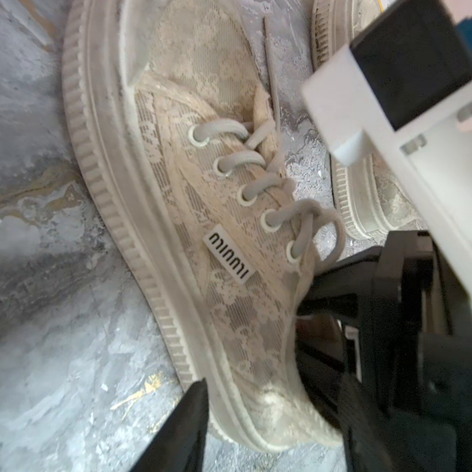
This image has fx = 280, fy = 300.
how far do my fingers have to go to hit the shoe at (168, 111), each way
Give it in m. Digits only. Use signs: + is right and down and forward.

[-0.046, -0.075, 0.068]

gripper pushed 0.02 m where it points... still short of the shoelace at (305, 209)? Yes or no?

yes

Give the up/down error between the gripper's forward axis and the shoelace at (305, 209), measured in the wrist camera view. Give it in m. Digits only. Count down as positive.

-0.037

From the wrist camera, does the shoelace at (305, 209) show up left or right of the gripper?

right

